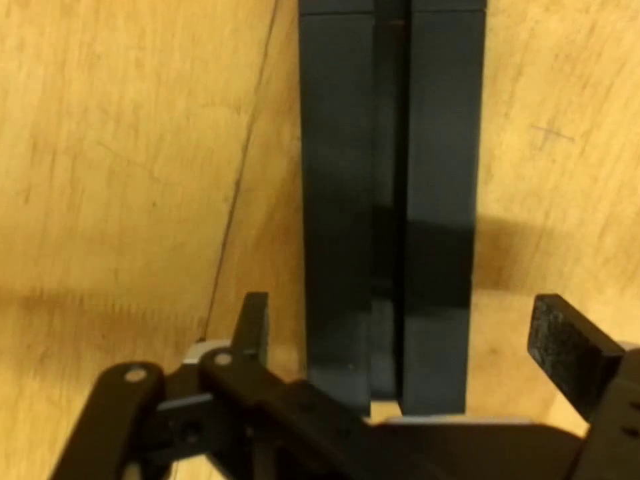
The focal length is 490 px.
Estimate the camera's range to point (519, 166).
19.3 cm.
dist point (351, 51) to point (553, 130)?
8.5 cm.
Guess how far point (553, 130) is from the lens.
19.1 cm.
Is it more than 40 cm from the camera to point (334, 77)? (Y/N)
N.
